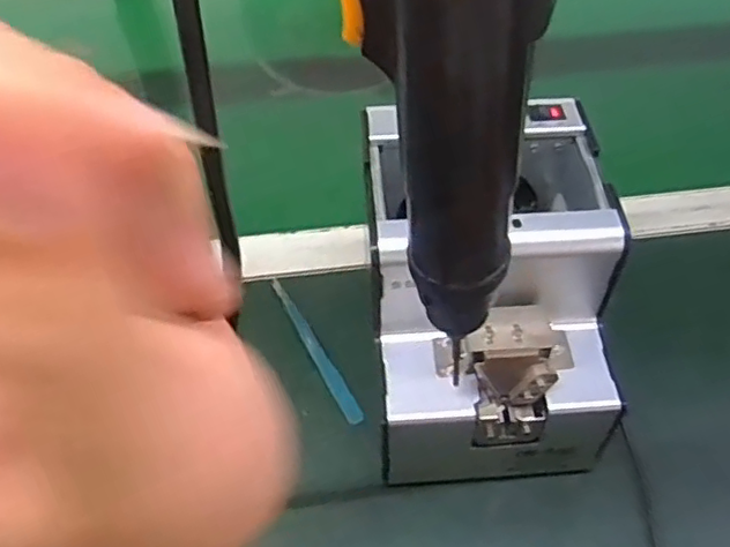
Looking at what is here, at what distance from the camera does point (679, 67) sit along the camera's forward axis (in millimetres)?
1125

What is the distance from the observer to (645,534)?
1.276ft

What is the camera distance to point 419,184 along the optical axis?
197 millimetres

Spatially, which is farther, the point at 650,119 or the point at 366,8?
the point at 650,119

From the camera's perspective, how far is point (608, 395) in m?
0.365

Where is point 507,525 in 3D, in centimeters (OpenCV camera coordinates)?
(8.3, 14.8, 40.5)

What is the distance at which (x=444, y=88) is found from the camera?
17.0cm

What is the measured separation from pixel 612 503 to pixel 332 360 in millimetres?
194

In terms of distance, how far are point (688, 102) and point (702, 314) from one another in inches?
28.77

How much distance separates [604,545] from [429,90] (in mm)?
320

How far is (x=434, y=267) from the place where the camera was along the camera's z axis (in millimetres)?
217

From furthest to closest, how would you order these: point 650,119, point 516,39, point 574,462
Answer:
point 650,119
point 574,462
point 516,39

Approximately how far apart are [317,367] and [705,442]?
0.815 feet

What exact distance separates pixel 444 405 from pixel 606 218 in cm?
12.6

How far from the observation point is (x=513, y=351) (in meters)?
0.354

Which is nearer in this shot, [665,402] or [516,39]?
[516,39]

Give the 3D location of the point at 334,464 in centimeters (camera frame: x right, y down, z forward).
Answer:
(-1.8, 11.5, 42.0)

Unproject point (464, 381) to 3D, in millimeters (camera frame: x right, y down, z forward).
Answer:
(52, 57, 366)

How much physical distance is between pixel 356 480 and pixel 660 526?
0.176m

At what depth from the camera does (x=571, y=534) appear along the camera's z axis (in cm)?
39.7

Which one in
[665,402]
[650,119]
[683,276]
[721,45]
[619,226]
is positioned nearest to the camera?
[619,226]

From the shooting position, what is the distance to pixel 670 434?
426 mm
